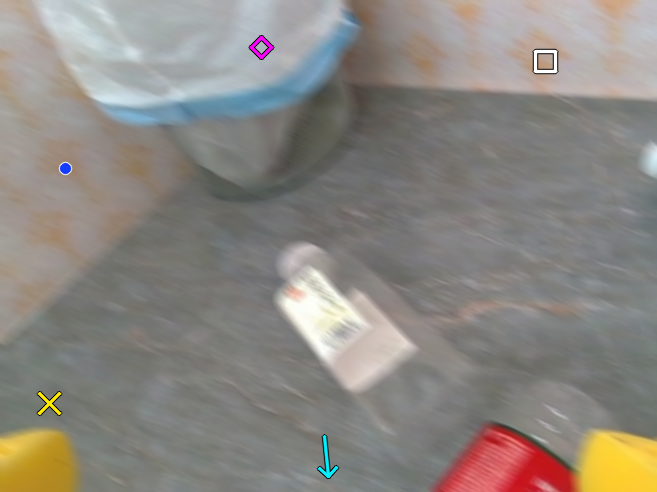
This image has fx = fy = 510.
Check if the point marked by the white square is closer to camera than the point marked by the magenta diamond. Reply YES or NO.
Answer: NO
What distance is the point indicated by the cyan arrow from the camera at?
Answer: 12.5 in
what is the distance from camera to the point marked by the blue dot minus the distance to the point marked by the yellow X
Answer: 7.4 in
